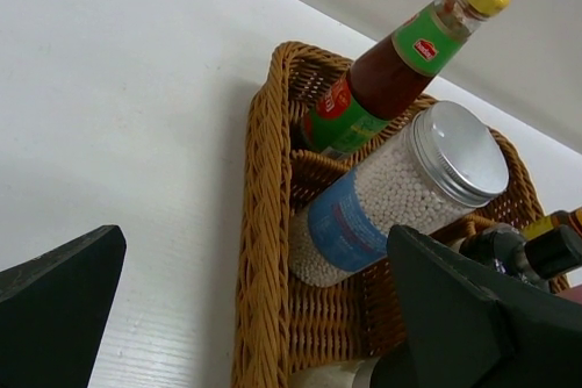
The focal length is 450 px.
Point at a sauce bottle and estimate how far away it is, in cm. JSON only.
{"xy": [388, 77], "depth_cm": 30.6}
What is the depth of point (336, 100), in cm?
34.2
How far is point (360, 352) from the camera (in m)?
0.321
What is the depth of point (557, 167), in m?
0.650
